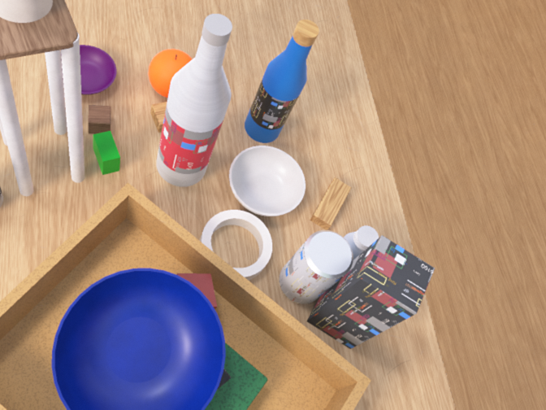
distance camera to the bottle at <281, 85> (millimetres) = 790
camera-to-spot at <63, 10> distance (millimetres) = 559
relative depth the block at <106, 152> wrt the spot at <68, 24> (millimetres) = 234
the spot at <161, 362> camera range (millimetres) = 664
depth reading for the spot at <403, 33> (millimetres) = 2407
camera depth of the spot at <198, 242> (millimetres) = 729
measured depth of the spot at <219, 207> (millimetres) = 844
the spot at <16, 142> observed depth (millimetres) = 651
